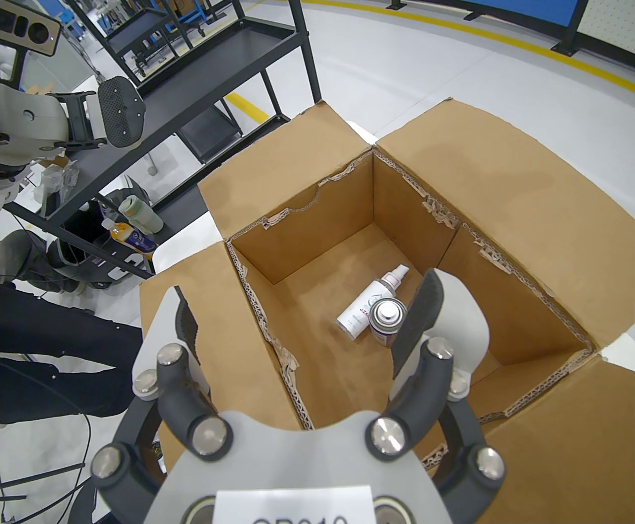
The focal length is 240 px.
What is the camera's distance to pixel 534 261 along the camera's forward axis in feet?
0.64

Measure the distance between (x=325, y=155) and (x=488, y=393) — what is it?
12.79 inches

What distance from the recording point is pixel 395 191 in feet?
1.03

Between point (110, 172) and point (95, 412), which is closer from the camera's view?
point (110, 172)

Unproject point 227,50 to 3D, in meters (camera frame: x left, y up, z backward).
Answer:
(0.231, 0.587, -0.626)

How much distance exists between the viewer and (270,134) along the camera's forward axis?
0.35m

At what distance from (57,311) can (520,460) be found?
3.303ft

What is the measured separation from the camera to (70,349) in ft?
2.19

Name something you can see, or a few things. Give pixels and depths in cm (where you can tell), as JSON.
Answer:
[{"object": "spray can", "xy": [390, 317], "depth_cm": 26.2}, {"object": "black metal cart", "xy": [198, 74], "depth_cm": 59.8}, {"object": "white spray bottle", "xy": [367, 304]}]

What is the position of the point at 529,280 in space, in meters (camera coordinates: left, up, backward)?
(-0.186, -0.016, -0.195)

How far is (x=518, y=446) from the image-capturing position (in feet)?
0.51

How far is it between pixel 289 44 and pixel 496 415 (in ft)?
2.57

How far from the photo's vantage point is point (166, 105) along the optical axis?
0.56m

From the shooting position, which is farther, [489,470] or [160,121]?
[160,121]

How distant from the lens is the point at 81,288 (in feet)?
4.23

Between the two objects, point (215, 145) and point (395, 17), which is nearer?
point (215, 145)

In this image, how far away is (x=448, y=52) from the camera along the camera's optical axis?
5.048 feet

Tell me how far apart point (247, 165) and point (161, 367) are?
318mm
